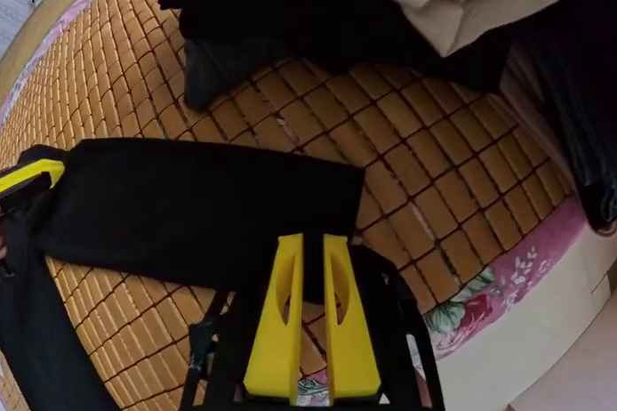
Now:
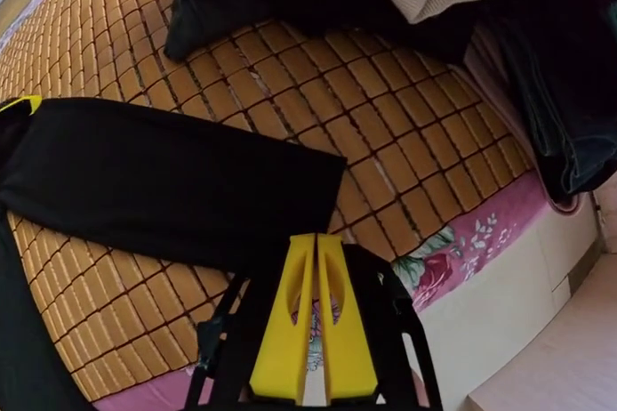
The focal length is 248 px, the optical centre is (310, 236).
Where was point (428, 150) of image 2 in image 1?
[466, 189]
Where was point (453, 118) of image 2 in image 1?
[491, 150]
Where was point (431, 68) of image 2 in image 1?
[465, 96]
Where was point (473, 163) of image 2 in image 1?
[512, 197]
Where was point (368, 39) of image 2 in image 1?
[395, 69]
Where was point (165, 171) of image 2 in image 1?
[202, 229]
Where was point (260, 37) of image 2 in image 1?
[281, 79]
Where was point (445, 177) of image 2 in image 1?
[485, 216]
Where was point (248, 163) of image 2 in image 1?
[285, 219]
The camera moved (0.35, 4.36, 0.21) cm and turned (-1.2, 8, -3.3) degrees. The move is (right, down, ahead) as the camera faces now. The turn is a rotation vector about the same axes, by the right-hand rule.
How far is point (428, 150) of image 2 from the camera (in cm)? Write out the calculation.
Match in image 1: (466, 189)
Lens distortion: too large to triangulate
Depth ≈ 21.9 cm
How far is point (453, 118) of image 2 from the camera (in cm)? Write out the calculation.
Match in image 1: (491, 150)
Lens distortion: too large to triangulate
Depth ≈ 21.9 cm
